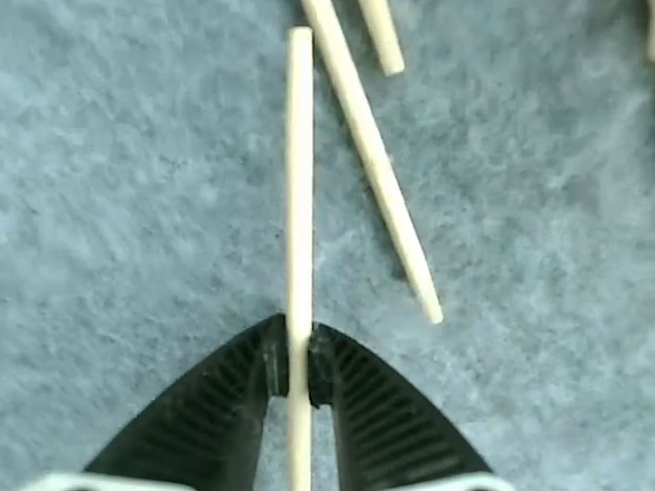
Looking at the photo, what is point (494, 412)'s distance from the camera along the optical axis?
137 millimetres

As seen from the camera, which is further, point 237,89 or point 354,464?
point 237,89

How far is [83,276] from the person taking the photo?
0.127m

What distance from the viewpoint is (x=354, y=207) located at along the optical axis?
120 mm

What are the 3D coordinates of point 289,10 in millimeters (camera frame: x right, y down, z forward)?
(-8, -50, 107)

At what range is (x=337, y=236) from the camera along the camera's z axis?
4.84 inches

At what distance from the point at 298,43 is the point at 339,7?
0.012m

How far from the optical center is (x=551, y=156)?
11.6 cm

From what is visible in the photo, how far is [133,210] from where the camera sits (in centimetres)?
12.2

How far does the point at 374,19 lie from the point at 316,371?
0.076 metres

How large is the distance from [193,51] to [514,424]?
0.124 m

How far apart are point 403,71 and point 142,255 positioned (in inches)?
2.99

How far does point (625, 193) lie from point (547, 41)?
40 millimetres

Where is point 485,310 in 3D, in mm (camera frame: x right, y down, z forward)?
(40, 16, 128)

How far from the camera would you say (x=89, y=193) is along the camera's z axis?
121 mm

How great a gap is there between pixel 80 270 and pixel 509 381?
0.114 m

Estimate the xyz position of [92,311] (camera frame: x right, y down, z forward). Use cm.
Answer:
(-6.0, 1.7, 13.0)

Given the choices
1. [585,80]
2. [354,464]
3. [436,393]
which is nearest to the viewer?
[354,464]

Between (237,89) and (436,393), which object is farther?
(436,393)

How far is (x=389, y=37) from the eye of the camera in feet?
0.350

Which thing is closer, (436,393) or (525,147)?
(525,147)

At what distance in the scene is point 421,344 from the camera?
5.17 inches

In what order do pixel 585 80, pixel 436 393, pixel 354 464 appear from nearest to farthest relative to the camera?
pixel 354 464
pixel 585 80
pixel 436 393
